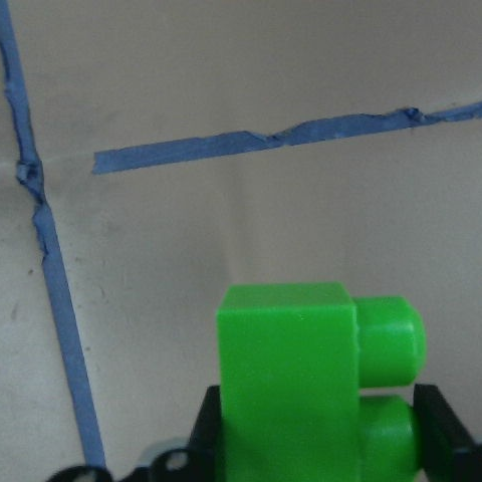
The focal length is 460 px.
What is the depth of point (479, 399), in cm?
24.2
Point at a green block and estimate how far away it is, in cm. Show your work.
Pixel: (299, 345)
Opposite edges: (221, 382), (409, 382)
Apparent span = 409 − 221 = 188 px
Actual span ≈ 5.6 cm
Distance = focal length × actual span ÷ apparent span = 460 × 5.6 ÷ 188 = 13.7 cm
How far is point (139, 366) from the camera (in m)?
0.230
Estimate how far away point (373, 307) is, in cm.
14.2
